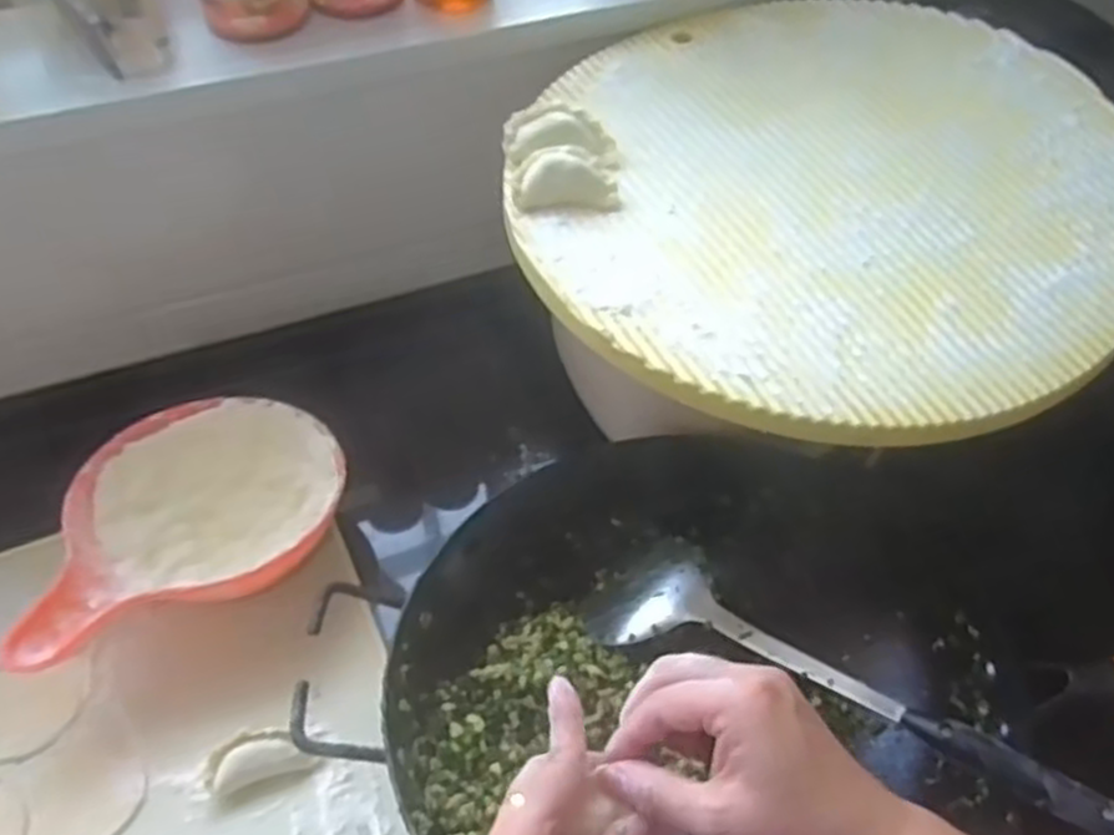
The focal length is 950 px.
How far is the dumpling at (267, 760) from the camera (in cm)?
56.6
